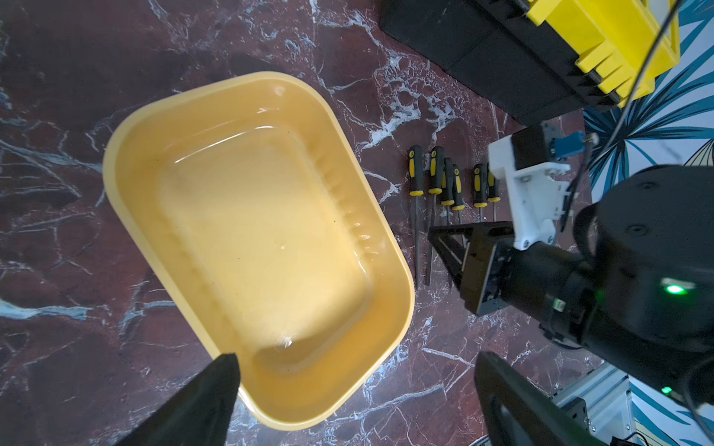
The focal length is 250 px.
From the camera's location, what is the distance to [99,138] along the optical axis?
0.197 metres

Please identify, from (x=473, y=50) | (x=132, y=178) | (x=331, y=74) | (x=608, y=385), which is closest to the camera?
(x=132, y=178)

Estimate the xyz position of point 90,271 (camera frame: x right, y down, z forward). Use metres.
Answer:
(-0.202, 0.036, 0.189)

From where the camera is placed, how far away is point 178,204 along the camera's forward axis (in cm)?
21.4

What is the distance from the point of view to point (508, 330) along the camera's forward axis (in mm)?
402

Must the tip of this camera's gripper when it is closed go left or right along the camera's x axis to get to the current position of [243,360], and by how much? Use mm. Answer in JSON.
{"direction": "left", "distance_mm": 98}

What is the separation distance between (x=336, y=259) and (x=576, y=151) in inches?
8.76

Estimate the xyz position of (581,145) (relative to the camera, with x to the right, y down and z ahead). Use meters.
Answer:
(0.162, -0.051, 0.180)

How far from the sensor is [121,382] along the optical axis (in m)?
0.192

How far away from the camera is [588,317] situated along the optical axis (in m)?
0.162

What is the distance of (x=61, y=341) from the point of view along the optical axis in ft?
0.589

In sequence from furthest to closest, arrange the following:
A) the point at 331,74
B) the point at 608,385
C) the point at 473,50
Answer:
the point at 608,385 → the point at 473,50 → the point at 331,74

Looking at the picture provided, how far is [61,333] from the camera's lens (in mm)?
180

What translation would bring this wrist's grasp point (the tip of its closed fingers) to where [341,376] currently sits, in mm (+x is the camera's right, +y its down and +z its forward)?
(-14, 77, 124)

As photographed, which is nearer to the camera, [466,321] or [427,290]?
[427,290]

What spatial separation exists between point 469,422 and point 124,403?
1.300 ft

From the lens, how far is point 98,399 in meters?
0.186

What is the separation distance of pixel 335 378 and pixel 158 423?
18.1cm

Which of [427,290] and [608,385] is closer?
[427,290]

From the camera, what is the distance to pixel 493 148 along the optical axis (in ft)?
0.718

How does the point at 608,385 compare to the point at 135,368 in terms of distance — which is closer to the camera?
the point at 135,368

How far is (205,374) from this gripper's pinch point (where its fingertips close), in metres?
0.051

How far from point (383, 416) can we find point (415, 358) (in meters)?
0.072

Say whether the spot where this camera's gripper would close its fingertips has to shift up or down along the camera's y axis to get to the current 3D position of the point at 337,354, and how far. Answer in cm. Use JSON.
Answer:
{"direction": "down", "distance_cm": 7.1}

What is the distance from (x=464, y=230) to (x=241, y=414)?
26.4cm

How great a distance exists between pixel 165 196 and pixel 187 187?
18 mm

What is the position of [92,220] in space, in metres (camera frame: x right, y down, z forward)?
(-0.203, -0.001, 0.192)
